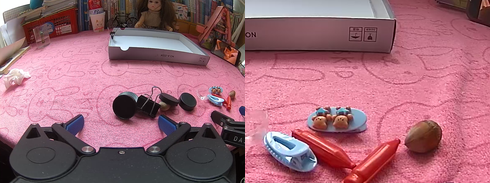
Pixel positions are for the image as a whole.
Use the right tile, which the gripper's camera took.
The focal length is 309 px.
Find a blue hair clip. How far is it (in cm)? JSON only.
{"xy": [290, 152], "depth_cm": 16.8}
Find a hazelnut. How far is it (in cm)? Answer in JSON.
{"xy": [423, 137], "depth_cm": 17.9}
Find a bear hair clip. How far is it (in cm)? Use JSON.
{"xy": [336, 120], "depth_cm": 19.4}
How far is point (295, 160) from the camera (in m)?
0.166
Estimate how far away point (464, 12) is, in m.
0.441
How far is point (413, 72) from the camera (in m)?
0.272
